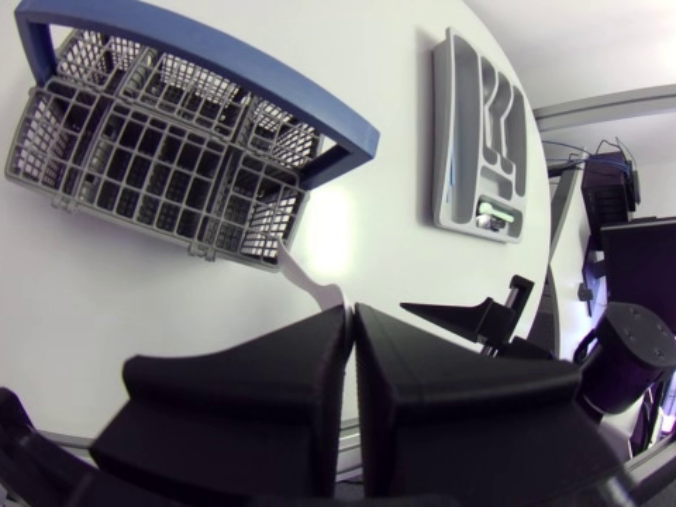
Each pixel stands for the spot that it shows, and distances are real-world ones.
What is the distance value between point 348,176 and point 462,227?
209 mm

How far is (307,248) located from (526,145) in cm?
54.2

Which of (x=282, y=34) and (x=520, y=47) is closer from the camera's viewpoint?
(x=282, y=34)

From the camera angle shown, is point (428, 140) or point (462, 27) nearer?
point (428, 140)

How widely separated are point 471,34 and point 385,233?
0.553 metres

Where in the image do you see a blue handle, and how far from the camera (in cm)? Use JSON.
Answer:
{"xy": [196, 57], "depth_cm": 9.4}

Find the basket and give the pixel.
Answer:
(145, 141)

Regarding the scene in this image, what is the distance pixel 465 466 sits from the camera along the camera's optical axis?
3.1 cm

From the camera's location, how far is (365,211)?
0.410 meters

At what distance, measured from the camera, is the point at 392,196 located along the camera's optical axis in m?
0.434

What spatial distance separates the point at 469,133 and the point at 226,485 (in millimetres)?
572

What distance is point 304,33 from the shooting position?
350 millimetres

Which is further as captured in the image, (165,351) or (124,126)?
(165,351)

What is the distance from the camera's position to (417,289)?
465 millimetres

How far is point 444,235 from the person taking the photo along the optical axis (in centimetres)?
49.6

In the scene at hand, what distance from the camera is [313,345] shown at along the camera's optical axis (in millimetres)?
66

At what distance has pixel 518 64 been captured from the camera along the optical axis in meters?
0.804

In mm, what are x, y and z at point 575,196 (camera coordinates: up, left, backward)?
(198, -889, -944)

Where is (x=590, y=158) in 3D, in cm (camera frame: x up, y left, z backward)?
(39.1, -109.2, -101.6)
